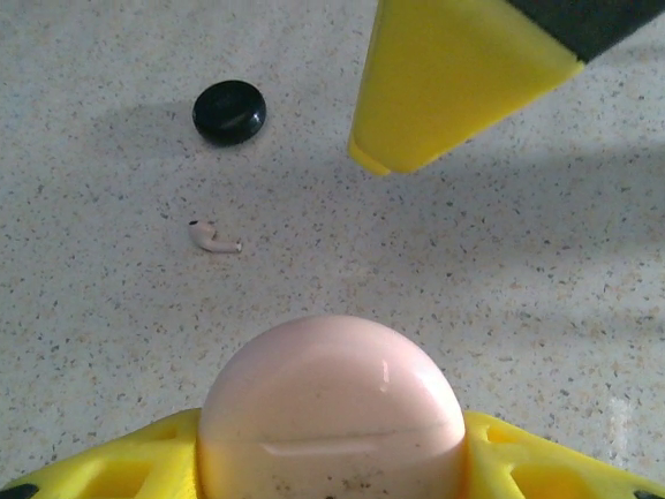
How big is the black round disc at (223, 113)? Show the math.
Actual size ≈ 4.8 cm
Edge pixels: (193, 113), (265, 113)
Apparent size = 265 - 193 = 72 px
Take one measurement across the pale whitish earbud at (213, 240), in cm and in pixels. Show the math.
Actual size ≈ 2.9 cm
Edge pixels: (189, 225), (233, 253)
Apparent size = √((233 - 189)² + (253 - 225)²) = 52 px
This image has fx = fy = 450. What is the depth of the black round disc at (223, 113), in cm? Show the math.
Distance = focal length · actual size / apparent size = 450 · 4.8 / 72 = 30.0 cm
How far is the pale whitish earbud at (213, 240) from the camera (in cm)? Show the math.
Distance = focal length · actual size / apparent size = 450 · 2.9 / 52 = 25.1 cm
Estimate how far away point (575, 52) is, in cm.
6.8
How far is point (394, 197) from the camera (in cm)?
27.0
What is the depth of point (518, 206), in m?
0.26
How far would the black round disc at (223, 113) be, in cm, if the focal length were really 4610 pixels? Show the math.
Distance = focal length · actual size / apparent size = 4610 · 4.8 / 72 = 307.3 cm
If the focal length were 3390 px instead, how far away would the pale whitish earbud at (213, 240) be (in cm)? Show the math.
Distance = focal length · actual size / apparent size = 3390 · 2.9 / 52 = 189.1 cm
